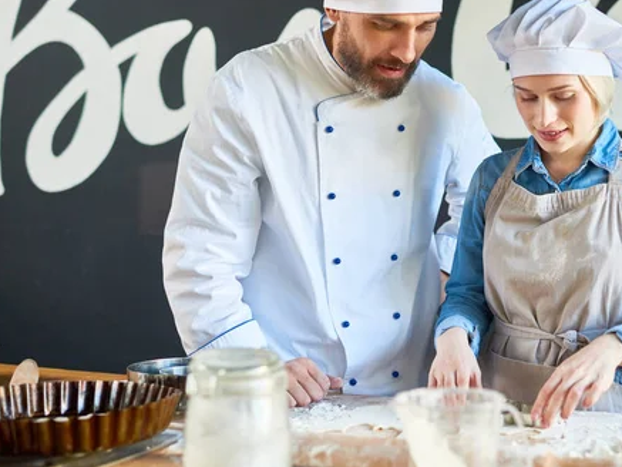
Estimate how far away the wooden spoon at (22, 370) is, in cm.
168.8
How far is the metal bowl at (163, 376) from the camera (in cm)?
161.2
